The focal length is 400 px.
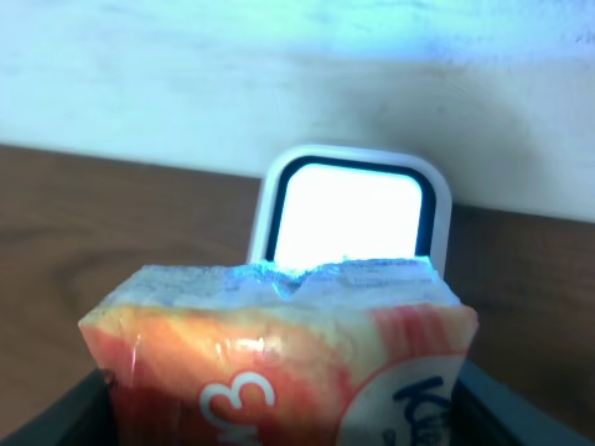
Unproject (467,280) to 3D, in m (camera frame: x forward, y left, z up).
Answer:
(0.258, -0.105, -0.036)

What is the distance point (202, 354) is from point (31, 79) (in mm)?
260

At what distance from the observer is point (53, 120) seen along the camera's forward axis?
277 millimetres

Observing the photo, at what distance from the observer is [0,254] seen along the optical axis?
0.916 ft

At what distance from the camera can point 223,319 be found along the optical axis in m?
0.06

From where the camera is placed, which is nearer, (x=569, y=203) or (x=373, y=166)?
(x=373, y=166)

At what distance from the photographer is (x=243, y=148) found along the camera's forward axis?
265 millimetres

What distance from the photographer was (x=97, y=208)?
29.4cm

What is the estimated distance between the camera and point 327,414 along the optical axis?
0.07 m

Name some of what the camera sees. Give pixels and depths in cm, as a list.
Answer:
- white scanner (353, 216): 18.8 cm
- orange-and-white snack packet (285, 361): 6.3 cm

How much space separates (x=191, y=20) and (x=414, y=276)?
16.4 centimetres

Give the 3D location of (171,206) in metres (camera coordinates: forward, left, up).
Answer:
(0.292, 0.093, 0.012)

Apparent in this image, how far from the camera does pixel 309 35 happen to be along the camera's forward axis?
179 millimetres

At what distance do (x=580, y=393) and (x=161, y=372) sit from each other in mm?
246

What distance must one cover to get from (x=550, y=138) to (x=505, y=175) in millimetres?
36

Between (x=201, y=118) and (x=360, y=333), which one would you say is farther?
(x=201, y=118)

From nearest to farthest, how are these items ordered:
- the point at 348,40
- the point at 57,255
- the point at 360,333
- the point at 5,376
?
the point at 360,333, the point at 348,40, the point at 5,376, the point at 57,255

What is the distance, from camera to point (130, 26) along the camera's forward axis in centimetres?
19.1
